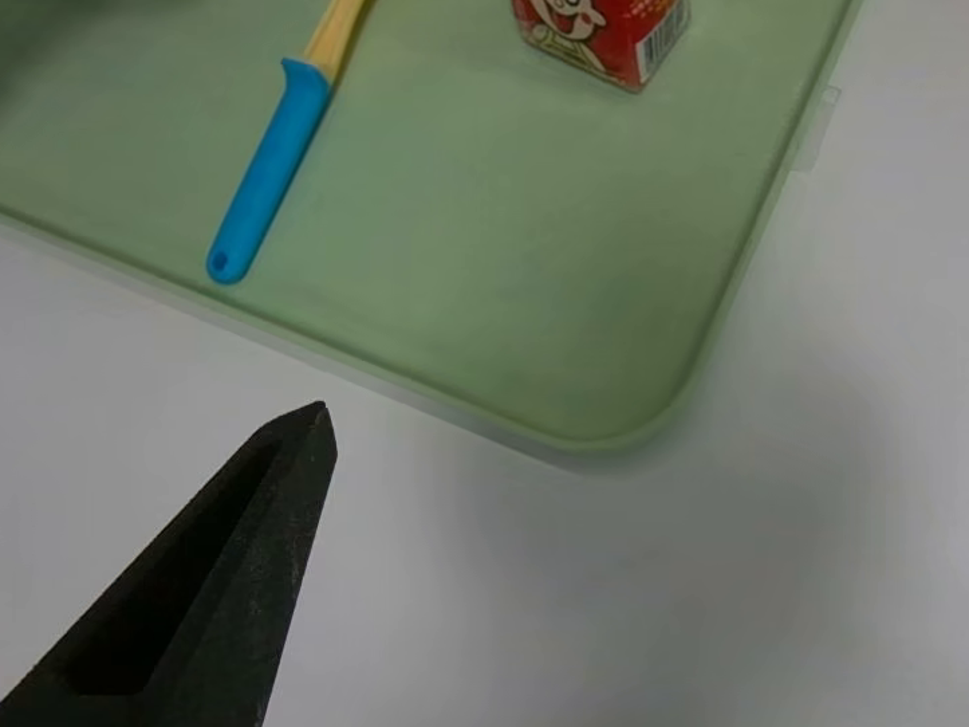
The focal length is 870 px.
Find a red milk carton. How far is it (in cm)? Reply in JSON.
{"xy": [598, 20], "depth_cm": 25.2}
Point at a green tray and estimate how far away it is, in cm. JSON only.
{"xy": [503, 258], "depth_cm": 27.6}
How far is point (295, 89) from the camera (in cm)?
28.9
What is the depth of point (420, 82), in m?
0.295
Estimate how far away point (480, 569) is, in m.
0.258
